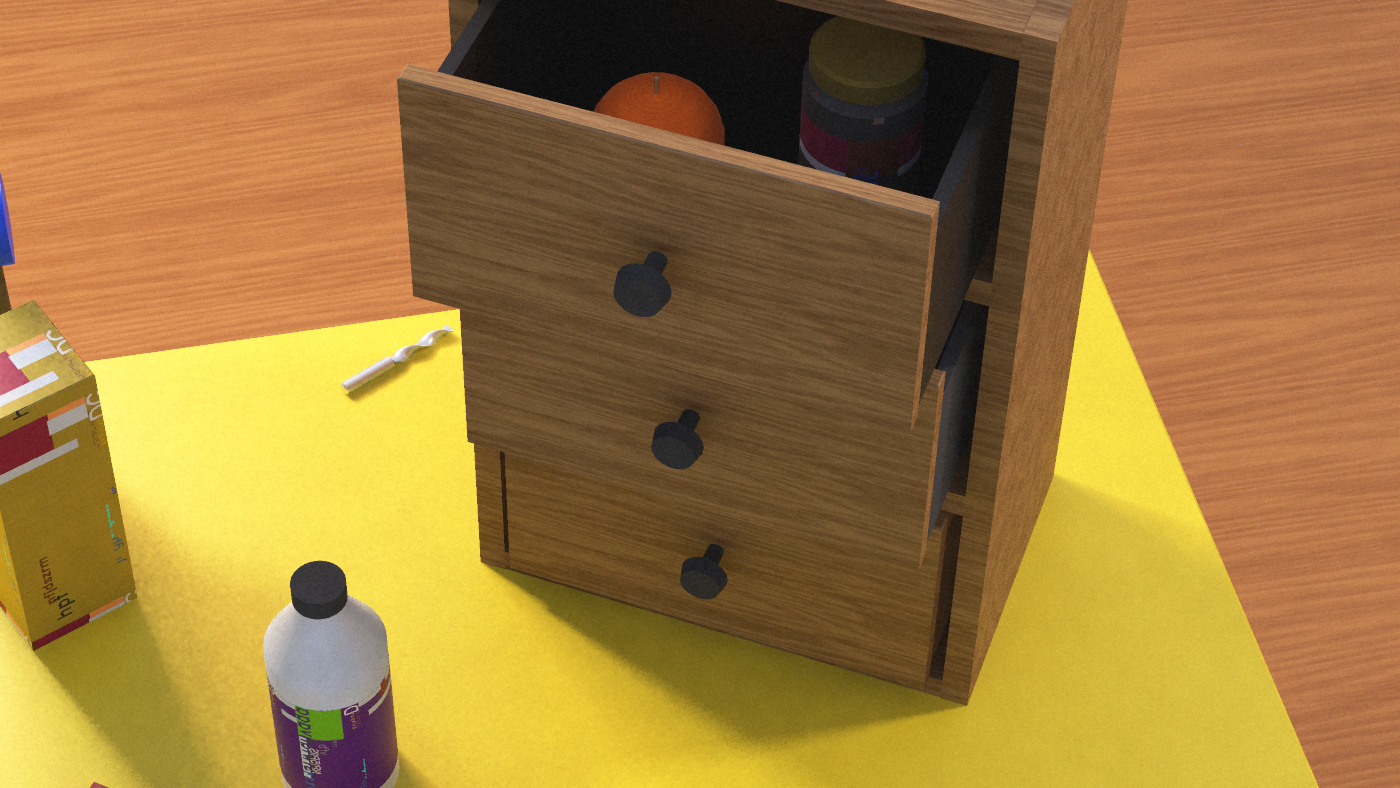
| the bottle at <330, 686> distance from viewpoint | 1.64 metres |
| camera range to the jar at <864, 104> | 1.50 metres |
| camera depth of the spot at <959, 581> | 1.71 metres |
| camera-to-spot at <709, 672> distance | 1.80 metres |
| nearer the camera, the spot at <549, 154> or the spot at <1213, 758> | the spot at <549, 154> |
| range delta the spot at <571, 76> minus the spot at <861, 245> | 0.25 metres |
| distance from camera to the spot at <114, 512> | 1.77 metres |
